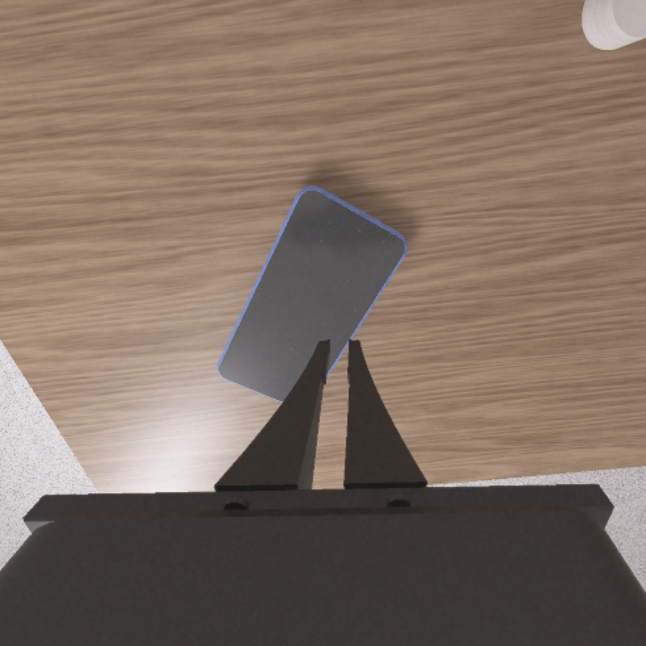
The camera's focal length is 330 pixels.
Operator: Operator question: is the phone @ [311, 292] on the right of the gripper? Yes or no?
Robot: no
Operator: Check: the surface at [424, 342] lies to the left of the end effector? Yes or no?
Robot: no
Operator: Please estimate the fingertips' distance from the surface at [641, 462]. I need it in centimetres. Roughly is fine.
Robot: 33 cm
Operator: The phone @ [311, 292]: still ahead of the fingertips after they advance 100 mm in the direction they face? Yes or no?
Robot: no
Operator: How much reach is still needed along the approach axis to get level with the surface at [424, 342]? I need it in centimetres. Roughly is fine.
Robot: 8 cm
